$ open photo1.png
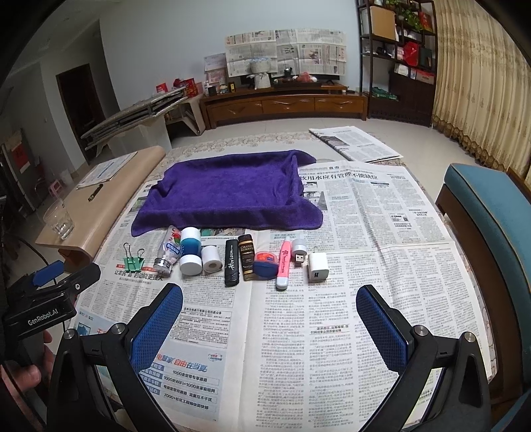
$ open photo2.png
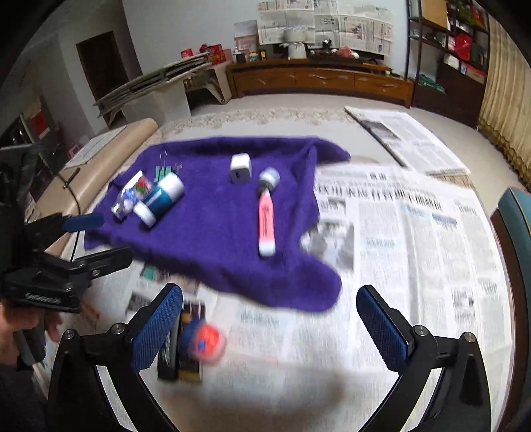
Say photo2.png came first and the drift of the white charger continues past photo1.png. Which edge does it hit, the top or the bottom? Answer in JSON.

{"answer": "the bottom"}

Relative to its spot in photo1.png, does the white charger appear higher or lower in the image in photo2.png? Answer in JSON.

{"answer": "higher"}

